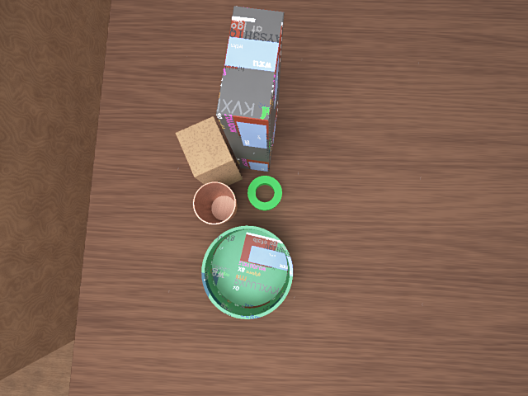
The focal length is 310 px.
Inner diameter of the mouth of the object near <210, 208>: 2.3 in
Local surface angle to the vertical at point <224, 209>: 90 deg
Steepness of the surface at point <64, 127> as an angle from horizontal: 90 deg
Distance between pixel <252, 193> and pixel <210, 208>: 3.0 in
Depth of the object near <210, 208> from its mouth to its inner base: 3.5 in
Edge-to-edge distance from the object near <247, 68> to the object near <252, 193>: 0.4 in
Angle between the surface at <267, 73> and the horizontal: 0 deg
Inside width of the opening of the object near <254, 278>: 4.9 in
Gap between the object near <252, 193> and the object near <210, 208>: 0.8 in
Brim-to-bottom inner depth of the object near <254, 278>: 2.2 in
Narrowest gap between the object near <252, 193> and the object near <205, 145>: 0.7 in
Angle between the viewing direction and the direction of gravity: 7 deg
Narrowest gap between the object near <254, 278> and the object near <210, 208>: 0.5 in
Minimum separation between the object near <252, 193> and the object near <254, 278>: 1.2 in
